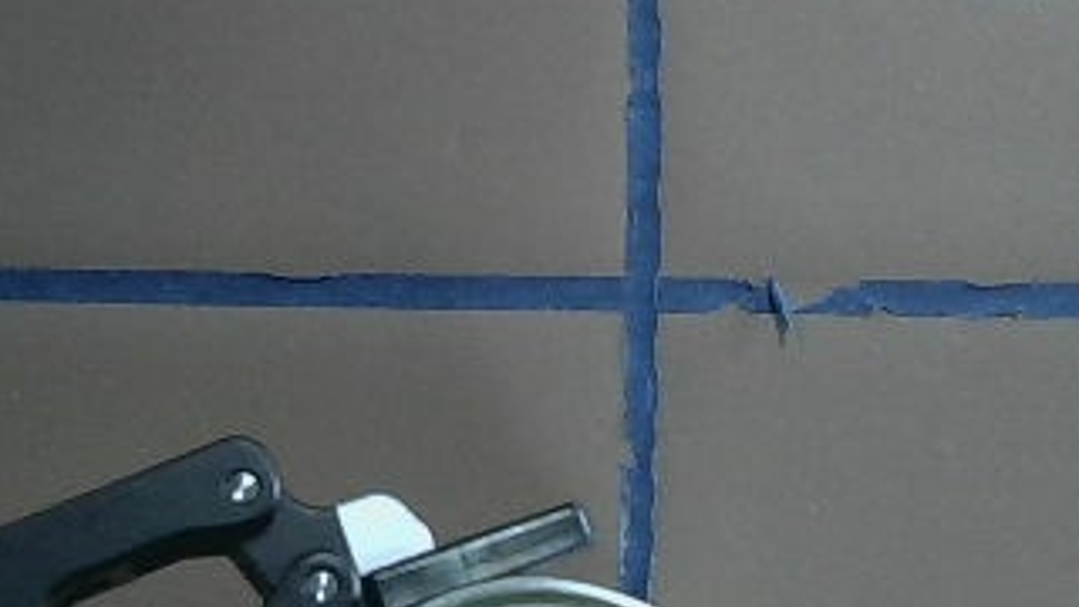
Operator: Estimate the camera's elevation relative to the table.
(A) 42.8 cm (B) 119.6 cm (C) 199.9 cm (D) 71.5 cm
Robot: A
